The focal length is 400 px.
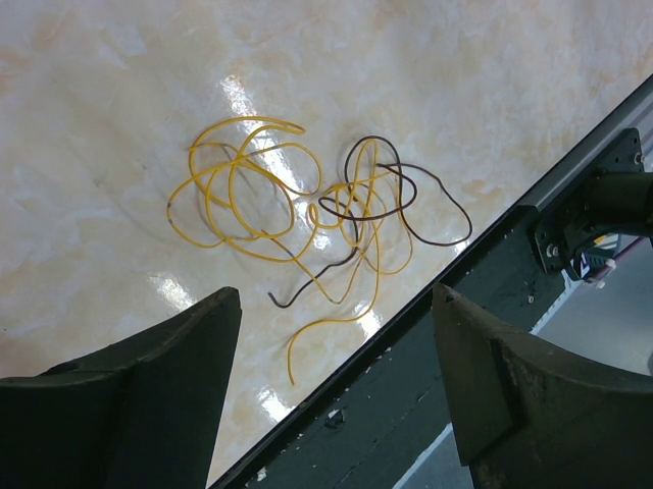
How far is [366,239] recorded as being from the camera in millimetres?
292

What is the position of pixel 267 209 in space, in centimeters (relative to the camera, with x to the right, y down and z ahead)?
(-4.0, -2.2, 24.9)

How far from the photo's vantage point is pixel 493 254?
364 millimetres

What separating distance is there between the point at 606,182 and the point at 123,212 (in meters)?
0.426

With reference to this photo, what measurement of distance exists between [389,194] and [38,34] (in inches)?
8.57

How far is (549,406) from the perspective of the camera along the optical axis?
6.6 cm

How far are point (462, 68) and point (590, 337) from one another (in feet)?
1.226

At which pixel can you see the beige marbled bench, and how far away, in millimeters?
[92,92], 192 millimeters

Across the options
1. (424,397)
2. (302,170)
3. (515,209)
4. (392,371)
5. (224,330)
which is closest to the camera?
(224,330)

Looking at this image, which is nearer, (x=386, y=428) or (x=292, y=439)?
(x=292, y=439)

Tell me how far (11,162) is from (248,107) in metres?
0.119

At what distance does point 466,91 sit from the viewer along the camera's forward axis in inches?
12.38

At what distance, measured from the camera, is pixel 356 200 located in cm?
28.1

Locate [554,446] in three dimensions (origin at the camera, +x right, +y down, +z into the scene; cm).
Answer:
(3.7, 3.3, 6.5)

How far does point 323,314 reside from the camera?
0.936 ft

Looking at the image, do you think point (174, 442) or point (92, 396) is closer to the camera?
point (92, 396)

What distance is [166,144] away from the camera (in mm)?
213

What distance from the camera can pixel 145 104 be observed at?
0.205m
